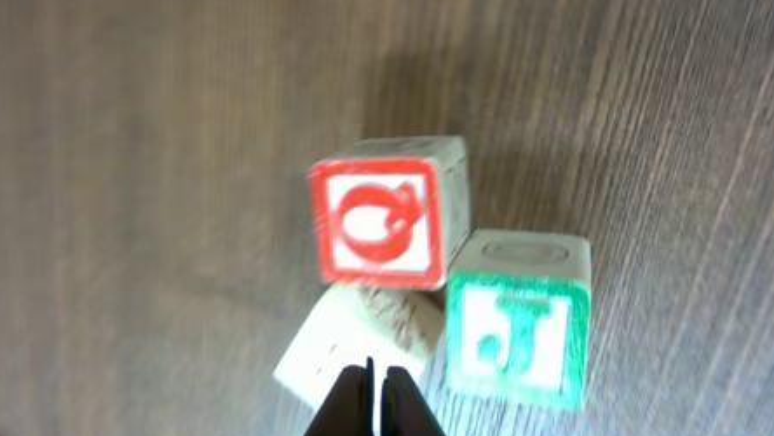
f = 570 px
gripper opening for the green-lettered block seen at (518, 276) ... 0.03 metres
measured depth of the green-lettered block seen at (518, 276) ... 0.12 metres
